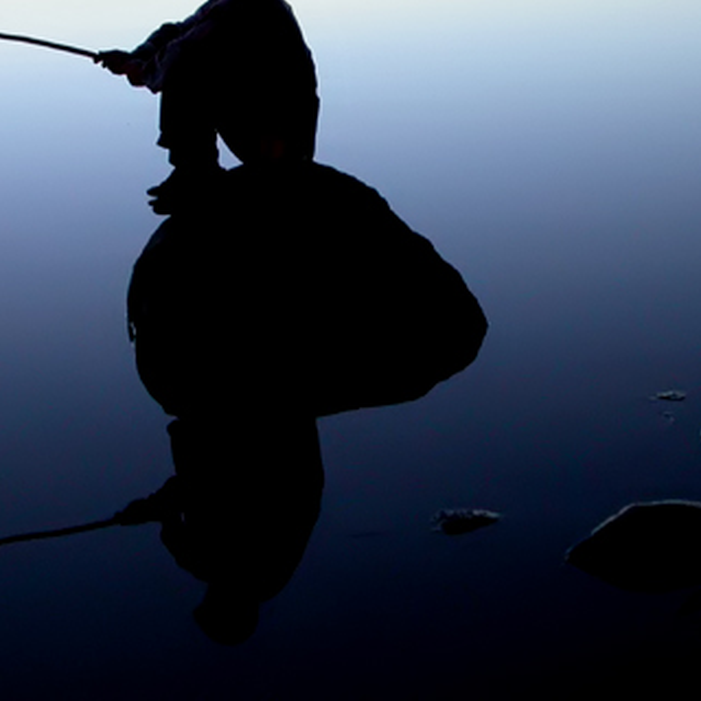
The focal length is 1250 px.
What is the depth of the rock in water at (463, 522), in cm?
468.8
